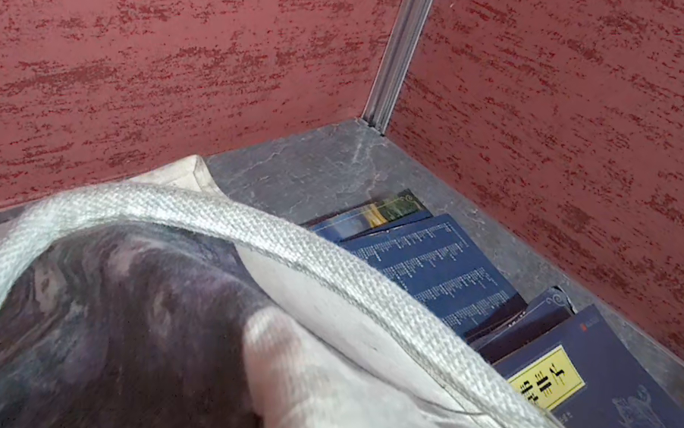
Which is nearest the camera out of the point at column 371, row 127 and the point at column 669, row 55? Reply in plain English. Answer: Should be the point at column 669, row 55.
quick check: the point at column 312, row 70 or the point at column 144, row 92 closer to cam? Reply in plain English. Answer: the point at column 144, row 92
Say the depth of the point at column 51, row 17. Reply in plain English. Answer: The point at column 51, row 17 sits about 16.5 inches away.
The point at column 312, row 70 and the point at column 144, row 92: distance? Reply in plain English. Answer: approx 10.8 inches
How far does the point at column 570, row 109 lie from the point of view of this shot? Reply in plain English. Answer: Estimated at 28.6 inches.
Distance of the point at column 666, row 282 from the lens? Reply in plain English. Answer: Roughly 28.3 inches from the viewpoint.
